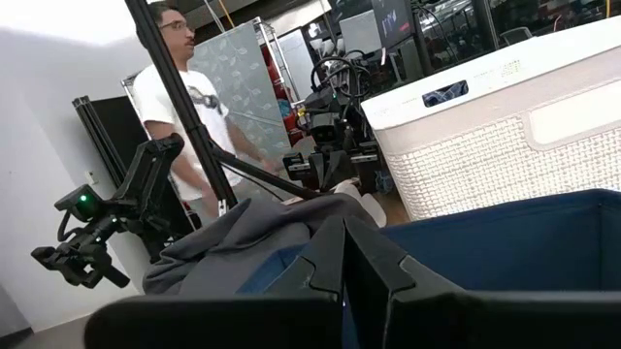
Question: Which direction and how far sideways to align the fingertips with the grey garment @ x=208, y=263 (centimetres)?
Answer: left by 15.0

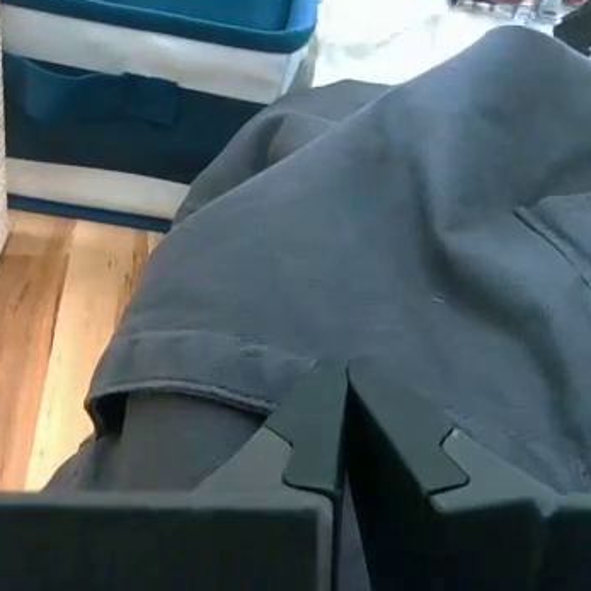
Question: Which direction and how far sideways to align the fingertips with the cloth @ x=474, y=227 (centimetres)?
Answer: right by 4.3

